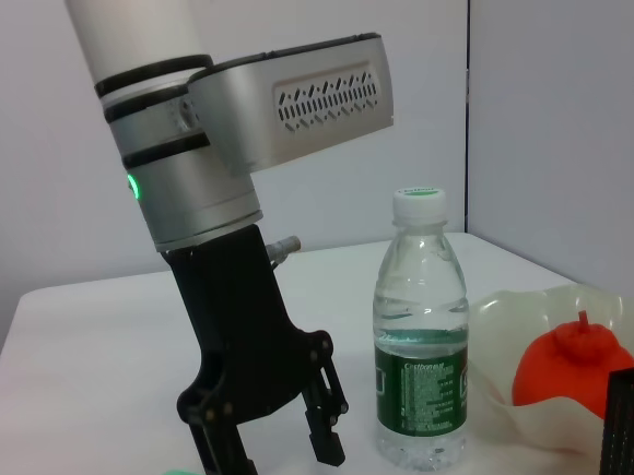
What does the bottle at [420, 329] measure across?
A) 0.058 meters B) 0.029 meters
A
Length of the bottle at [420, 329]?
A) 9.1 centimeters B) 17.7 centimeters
B
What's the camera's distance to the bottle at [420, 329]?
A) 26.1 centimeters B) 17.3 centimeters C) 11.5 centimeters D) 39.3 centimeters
D
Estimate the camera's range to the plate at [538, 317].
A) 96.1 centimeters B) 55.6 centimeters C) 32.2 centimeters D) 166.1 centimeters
B
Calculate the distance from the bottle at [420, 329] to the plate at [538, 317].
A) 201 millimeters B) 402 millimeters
A
